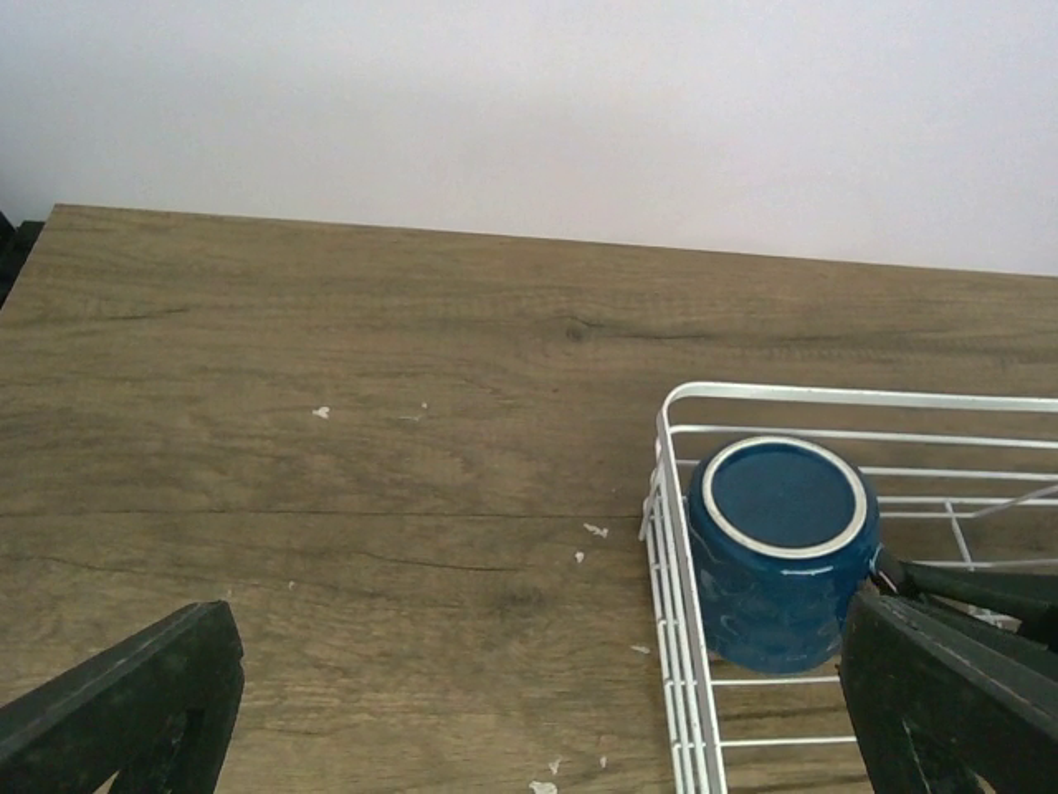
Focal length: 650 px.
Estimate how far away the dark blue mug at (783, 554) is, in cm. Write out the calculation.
Actual size ≈ 11.0 cm
Endpoints: (783, 437), (783, 674)
Size in the image = 674 − 437 = 237 px
Depth = focal length × actual size ÷ size in the image = 650 × 11.0 ÷ 237 = 30.2 cm
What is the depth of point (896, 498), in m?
0.420
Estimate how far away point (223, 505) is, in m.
0.367
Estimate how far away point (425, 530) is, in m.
0.375
